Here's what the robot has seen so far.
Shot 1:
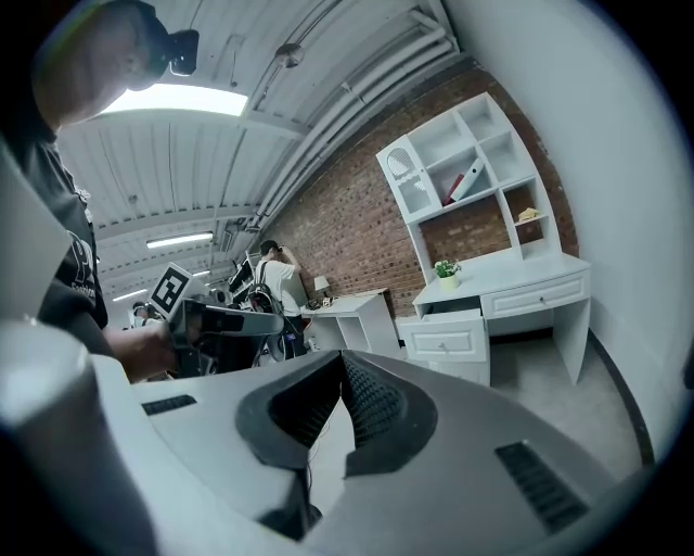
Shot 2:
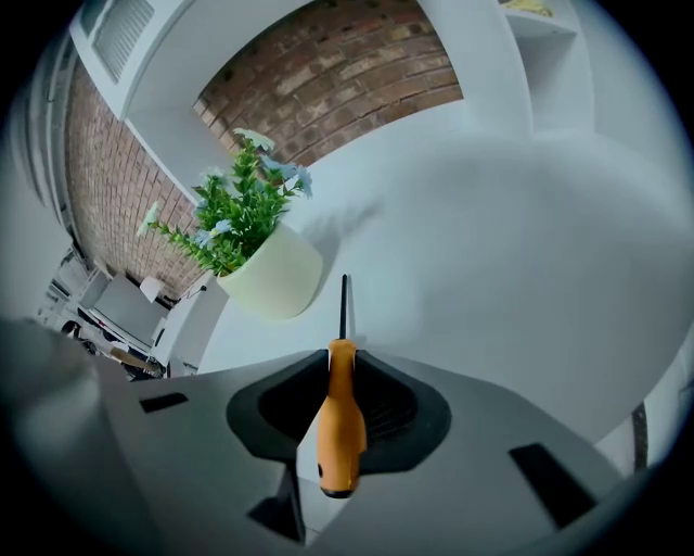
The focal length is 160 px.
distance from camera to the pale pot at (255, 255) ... 0.4 ft
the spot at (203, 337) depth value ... 2.0 ft
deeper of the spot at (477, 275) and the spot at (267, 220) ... the spot at (267, 220)
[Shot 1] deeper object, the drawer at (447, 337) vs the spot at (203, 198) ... the spot at (203, 198)
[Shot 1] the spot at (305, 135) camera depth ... 5.2 ft
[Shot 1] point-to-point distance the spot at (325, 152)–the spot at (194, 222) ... 8.2 ft
